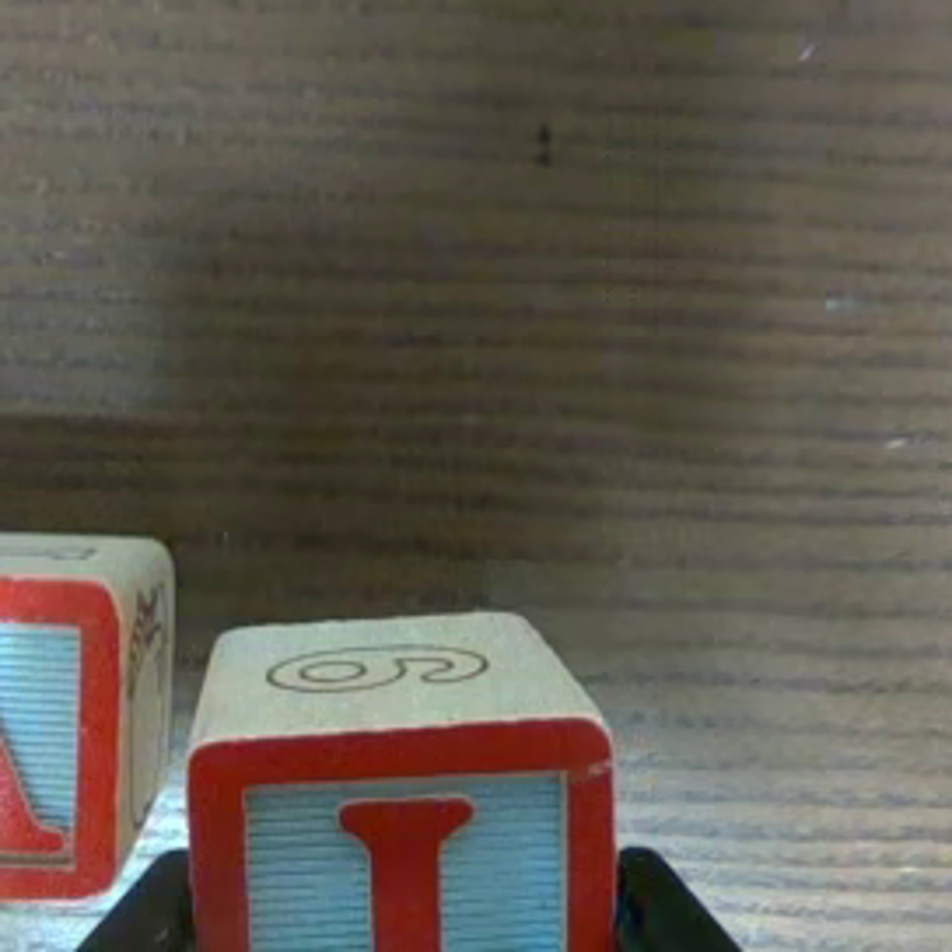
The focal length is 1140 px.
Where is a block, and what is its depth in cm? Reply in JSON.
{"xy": [397, 785], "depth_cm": 7.6}
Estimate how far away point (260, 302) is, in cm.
12.7
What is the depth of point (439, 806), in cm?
7.7
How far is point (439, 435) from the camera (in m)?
0.129
